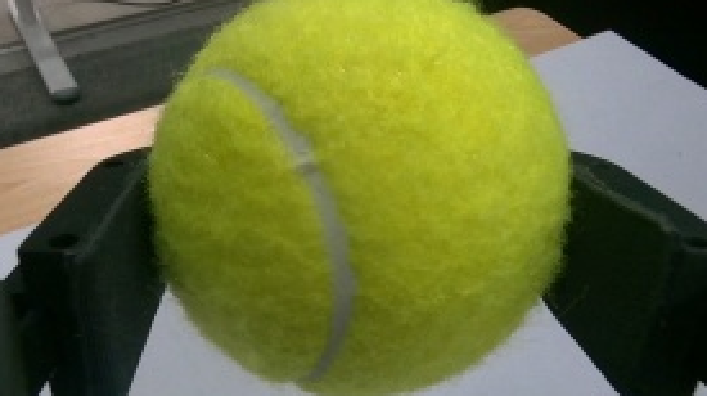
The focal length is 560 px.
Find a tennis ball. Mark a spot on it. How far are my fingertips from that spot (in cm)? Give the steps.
Where the fingertips would meet: at (337, 210), depth ≈ 10.8 cm
Tennis ball: at (361, 163), depth ≈ 7.6 cm
Forward = object depth − fingertip depth = 7.6 − 10.8 = -3.2 cm
Right of the fingertips ≈ 0.2 cm
Down from the fingertips ≈ -0.5 cm
Straight-line distance = √(forward² + right² + down²) = √((-3.2)² + 0.2² + (-0.5)²) = 3.2 cm
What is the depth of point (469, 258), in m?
0.079
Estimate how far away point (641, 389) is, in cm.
8.4
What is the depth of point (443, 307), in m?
0.081
